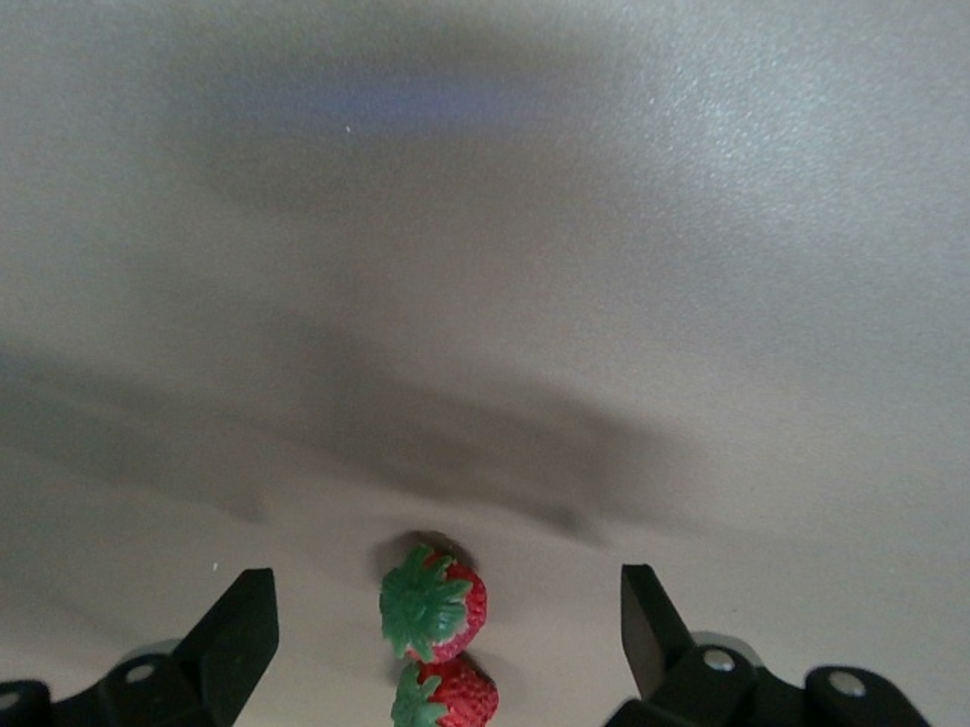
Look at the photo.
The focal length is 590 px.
[INFO] sensor-to-strawberry located at (x=432, y=597) distance: 17 centimetres
[INFO] required jaw opening for the strawberry located at (x=432, y=597): 3 centimetres
